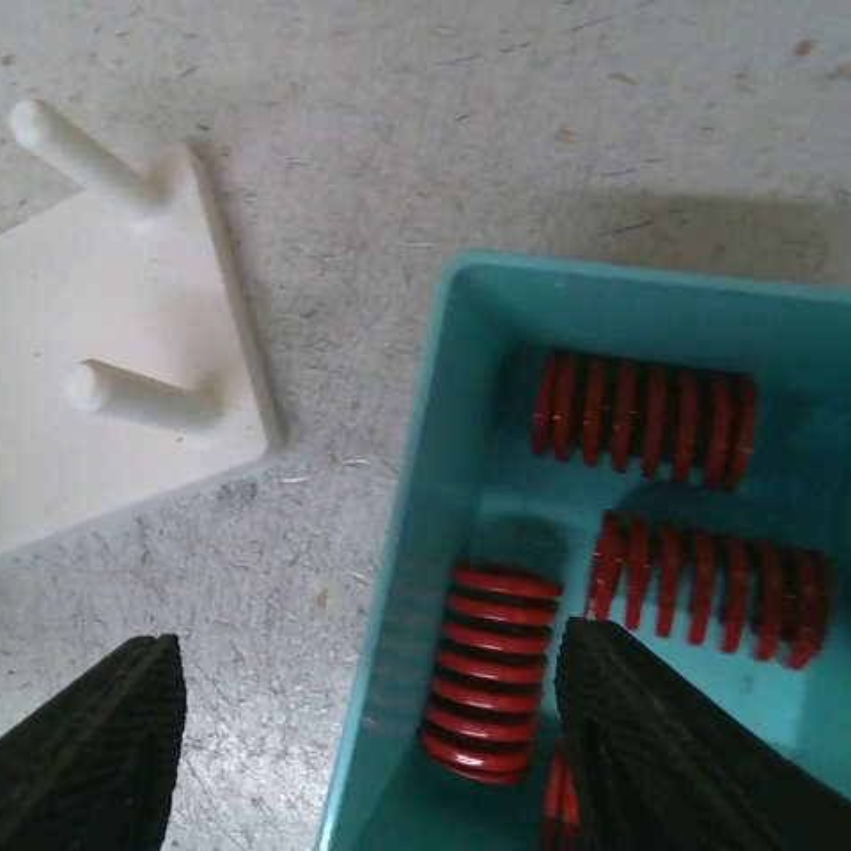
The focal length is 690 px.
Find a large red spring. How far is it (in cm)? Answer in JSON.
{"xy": [772, 589], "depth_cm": 15.8}
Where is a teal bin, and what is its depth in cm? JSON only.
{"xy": [835, 355], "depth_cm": 14.7}
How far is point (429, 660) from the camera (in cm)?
18.3
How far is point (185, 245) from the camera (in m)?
0.238
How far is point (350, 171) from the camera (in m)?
0.236
